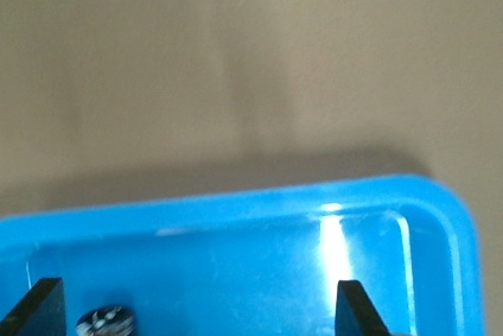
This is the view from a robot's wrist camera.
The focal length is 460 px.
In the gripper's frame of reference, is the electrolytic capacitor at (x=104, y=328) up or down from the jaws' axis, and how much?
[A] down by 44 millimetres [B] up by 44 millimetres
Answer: A
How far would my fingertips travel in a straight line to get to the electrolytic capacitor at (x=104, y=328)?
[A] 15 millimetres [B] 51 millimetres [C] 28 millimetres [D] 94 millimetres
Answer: D
